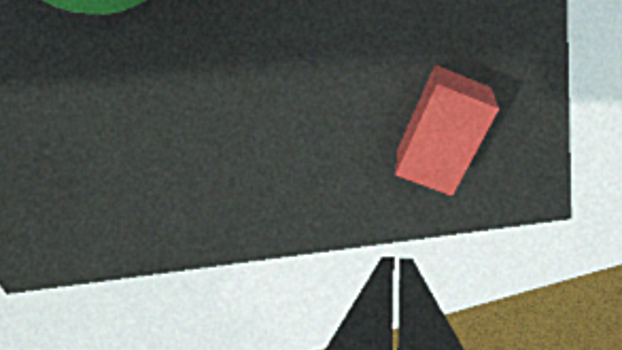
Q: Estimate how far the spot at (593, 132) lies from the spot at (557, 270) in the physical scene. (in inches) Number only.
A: 3.1
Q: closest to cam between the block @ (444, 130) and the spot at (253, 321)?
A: block @ (444, 130)
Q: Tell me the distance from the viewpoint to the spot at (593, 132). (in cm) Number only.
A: 21.2
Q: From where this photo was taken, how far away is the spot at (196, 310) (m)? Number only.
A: 0.305
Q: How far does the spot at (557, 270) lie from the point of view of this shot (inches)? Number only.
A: 9.8
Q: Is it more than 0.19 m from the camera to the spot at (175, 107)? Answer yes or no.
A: Yes.
